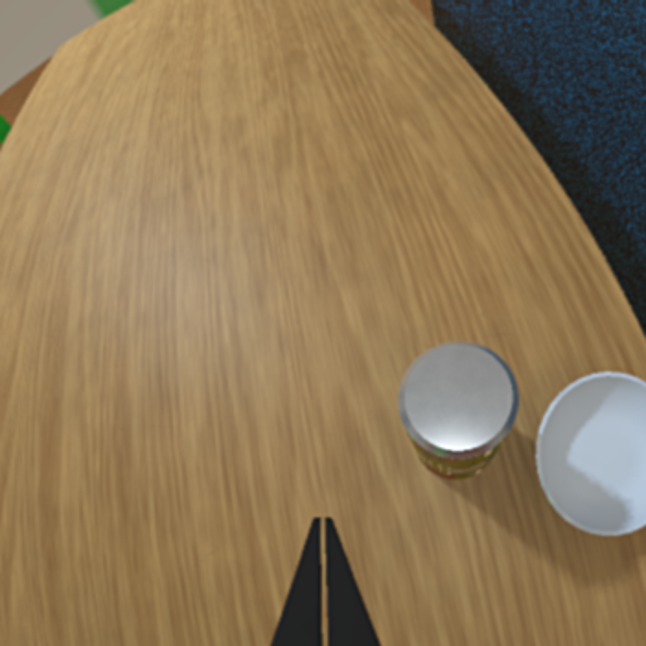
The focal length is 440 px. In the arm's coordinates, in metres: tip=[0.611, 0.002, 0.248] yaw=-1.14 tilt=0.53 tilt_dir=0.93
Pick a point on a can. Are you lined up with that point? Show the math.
Can: pixel (457, 407)
Going straight down, the gripper lands at: (400, 523)
Error right in the image: about 0.047 m
Error up in the image: about 0.057 m
Image right, in the arm's axes = (cos(yaw), sin(yaw)) = (cos(-1.14), sin(-1.14)) = (0.418, -0.909)
Image up, in the arm's axes = (-sin(yaw), cos(yaw)) = (0.909, 0.418)
Move = error right * image right + error up * image up = 0.047 * (0.418, -0.909) + 0.057 * (0.909, 0.418) = (0.071, -0.019) m
Target = tip + move = (0.611, 0.002) + (0.071, -0.019) = (0.682, -0.017) m
Distance to move = sqrt(0.071^2 + (-0.019)^2) = 0.073 m
Lined up (within 0.02 m)? 0.073 >= 0.02, so no
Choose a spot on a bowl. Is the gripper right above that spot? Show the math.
Bowl: pixel (610, 453)
Going straight down, the gripper lands at: (400, 523)
Error right in the image: about 0.171 m
Error up in the image: about 0.032 m
Image right, in the arm's axes = (cos(yaw), sin(yaw)) = (cos(-1.14), sin(-1.14)) = (0.418, -0.909)
Image up, in the arm's axes = (-sin(yaw), cos(yaw)) = (0.909, 0.418)
Move = error right * image right + error up * image up = 0.171 * (0.418, -0.909) + 0.032 * (0.909, 0.418) = (0.101, -0.142) m
Target = tip + move = (0.611, 0.002) + (0.101, -0.142) = (0.712, -0.140) m
Distance to move = sqrt(0.101^2 + (-0.142)^2) = 0.174 m
Lined up (within 0.02 m)? 0.174 >= 0.02, so no
